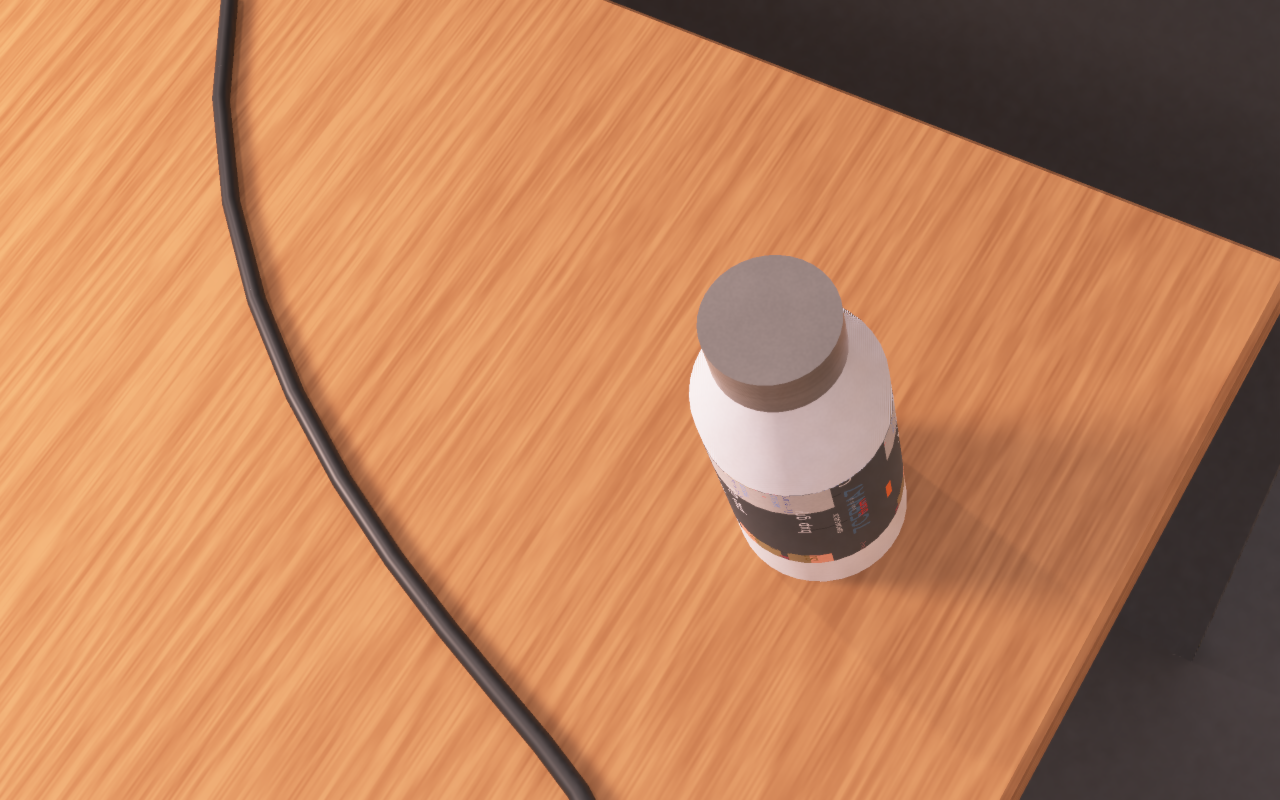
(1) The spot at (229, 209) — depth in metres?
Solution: approx. 0.470 metres
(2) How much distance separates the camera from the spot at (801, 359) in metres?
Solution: approx. 0.297 metres
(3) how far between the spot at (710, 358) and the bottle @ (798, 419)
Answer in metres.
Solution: approx. 0.024 metres
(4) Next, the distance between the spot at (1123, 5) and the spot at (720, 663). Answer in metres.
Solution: approx. 0.300 metres
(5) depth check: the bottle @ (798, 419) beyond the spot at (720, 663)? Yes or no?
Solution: no
